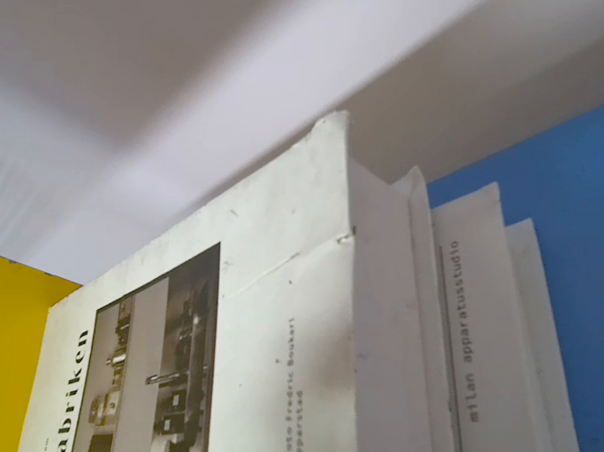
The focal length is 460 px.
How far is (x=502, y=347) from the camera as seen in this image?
0.415ft

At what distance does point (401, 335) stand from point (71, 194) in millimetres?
357

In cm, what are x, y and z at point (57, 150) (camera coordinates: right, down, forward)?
(-19.0, -5.3, 34.4)

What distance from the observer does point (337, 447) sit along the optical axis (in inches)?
4.01

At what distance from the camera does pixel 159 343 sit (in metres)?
0.176

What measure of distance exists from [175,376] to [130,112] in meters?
0.210

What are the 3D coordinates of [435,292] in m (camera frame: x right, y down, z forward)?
(0.038, 0.019, 0.138)

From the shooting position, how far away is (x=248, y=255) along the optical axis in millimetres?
153

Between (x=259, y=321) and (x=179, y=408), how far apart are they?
46 millimetres

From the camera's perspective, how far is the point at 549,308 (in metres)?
0.144

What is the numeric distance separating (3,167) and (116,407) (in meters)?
0.269

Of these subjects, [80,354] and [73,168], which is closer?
[80,354]

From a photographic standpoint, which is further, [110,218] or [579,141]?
[110,218]

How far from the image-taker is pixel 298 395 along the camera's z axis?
0.116 metres

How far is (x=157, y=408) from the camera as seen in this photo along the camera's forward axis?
0.161m

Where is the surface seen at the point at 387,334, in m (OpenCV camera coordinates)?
(0.022, 0.027, 0.120)

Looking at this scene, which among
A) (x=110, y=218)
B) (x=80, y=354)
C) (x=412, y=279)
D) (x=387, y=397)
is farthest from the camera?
(x=110, y=218)

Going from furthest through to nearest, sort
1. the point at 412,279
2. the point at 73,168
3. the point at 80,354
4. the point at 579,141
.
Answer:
the point at 73,168
the point at 80,354
the point at 579,141
the point at 412,279

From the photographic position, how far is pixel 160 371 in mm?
169

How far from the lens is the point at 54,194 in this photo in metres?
0.392

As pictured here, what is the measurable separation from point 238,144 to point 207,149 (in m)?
0.025

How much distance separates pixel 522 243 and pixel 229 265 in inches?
3.85

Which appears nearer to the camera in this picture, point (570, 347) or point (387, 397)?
point (387, 397)
